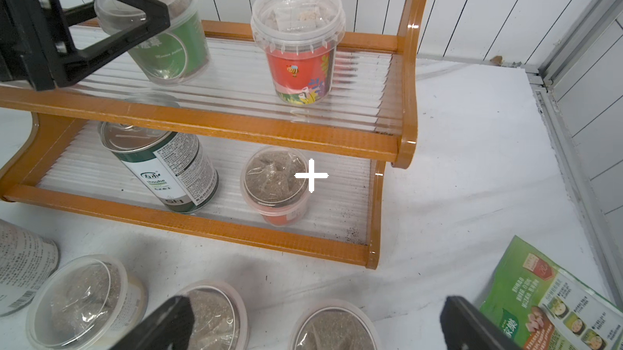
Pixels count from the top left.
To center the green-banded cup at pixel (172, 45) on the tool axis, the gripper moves 122 mm to the left and 72 mm up.
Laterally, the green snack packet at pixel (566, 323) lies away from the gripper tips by 249 mm to the right.
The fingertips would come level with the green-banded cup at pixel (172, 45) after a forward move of 168 mm.
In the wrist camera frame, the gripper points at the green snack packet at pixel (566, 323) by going down.
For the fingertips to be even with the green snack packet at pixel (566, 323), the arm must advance 106 mm.
